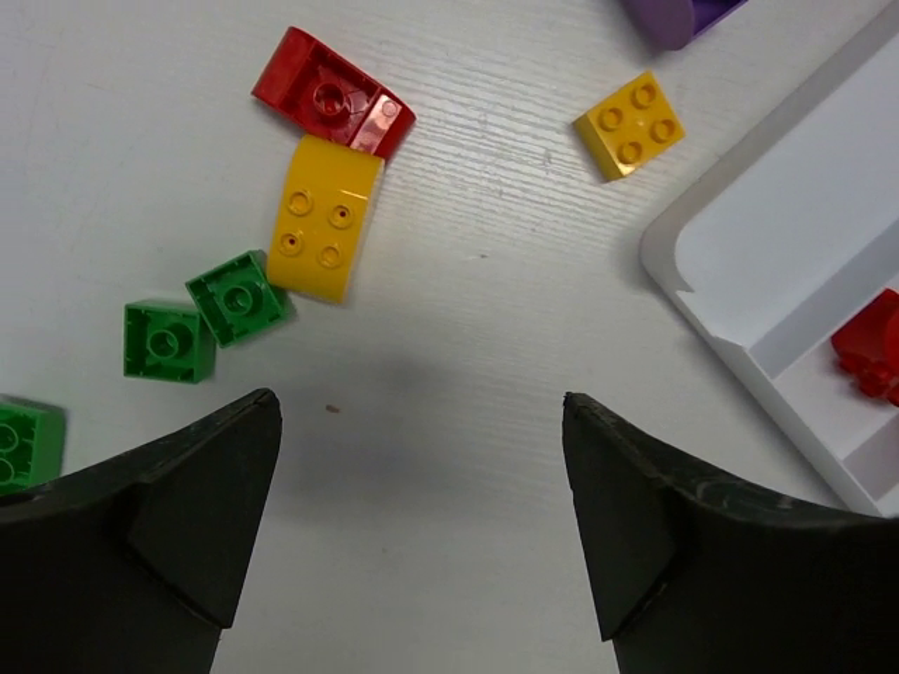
[request] To make the yellow lego at (632, 127)'s bounding box enclose the red lego at (306, 80) as well, do you extend it on the right or left side?
[reply] left
[request] From the camera's view, does putting your hand on the right side of the red lego at (306, 80) and pushing move the red lego at (306, 80) toward the yellow lego at (632, 127)?
[reply] no
[request] If y grows downward from the top of the photo, does the red lego at (306, 80) have a bigger y than the green lego at (170, 347)?
[reply] no
